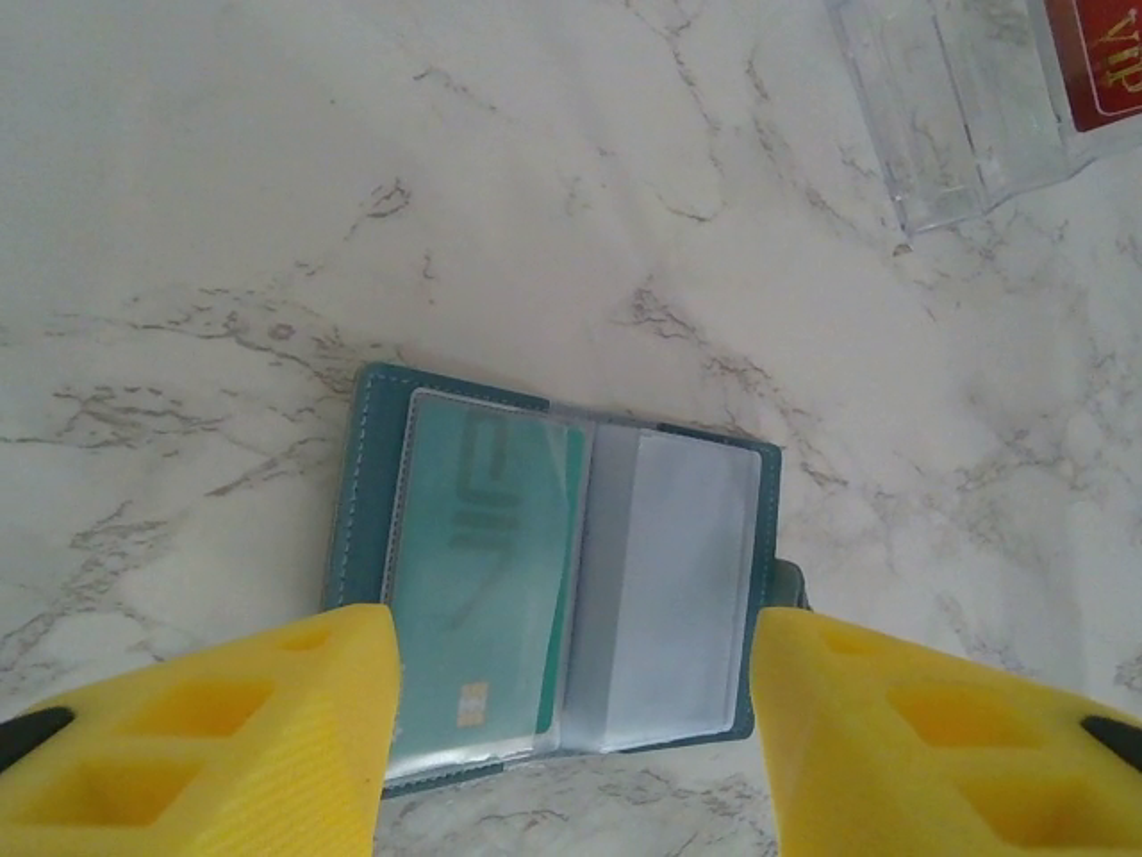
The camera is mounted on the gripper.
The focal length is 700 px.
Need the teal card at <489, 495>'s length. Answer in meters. 0.091 m
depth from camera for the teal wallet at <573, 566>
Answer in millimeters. 200 mm
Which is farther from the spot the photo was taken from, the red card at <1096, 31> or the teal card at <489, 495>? the red card
